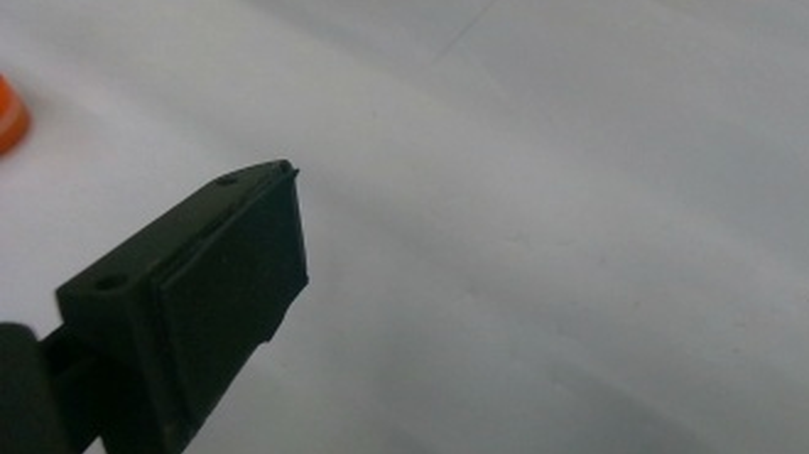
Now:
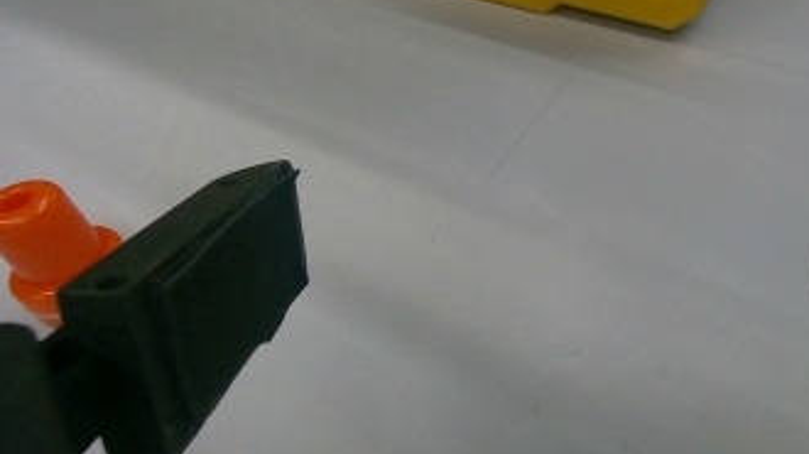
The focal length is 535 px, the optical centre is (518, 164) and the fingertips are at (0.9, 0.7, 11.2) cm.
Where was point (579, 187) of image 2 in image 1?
[534, 78]
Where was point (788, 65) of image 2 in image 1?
out of view
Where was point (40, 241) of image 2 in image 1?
out of view
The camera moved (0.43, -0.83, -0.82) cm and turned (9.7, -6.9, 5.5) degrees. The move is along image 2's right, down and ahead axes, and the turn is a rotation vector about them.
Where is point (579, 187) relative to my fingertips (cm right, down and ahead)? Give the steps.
Same point in image 1: (534, 78)
Lens distortion: small
Without the rotation = (534, 78) rotated by (-9.7, 6.9, -5.5) degrees = (594, 165)
Disparity in y = 165 - 187 = -22 px
Pixels from centre = 165 - 164 = 1 px
Depth = (focal length · move down - pixels from centre · move ahead) / disparity = (535 · (-0.83) - 1 · (-0.82)) / (-22) = (-444.05 - (-0.82)) / (-22) = -443.23 / (-22) = 20.1 cm
Right of the camera = (x - centre x) · depth / focal length = (579 - 518) · 20.1 / 535 = 2.3 cm
Down from the camera = (y - centre y) · depth / focal length = (187 - 164) · 20.1 / 535 = 0.9 cm
Offset = (right, down, depth) - fingertips = (2.3, 0.9, 20.1) - (0.9, 0.7, 11.2) = (1.4, 0.2, 8.9) cm
Between the fingers? no
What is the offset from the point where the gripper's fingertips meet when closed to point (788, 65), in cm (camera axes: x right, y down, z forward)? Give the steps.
Same point in image 1: out of view, so can't triangulate
Depth by eye ≈ 25.6 cm
Right of the camera = (x - centre x) · depth / focal length = (788 - 518) · 25.6 / 535 = 12.9 cm
Down from the camera = (y - centre y) · depth / focal length = (65 - 164) · 25.6 / 535 = -4.7 cm
Offset = (right, down, depth) - fingertips = (12.9, -4.7, 25.6) - (0.9, 0.7, 11.2) = (12.0, -5.4, 14.4) cm
Between the fingers? no
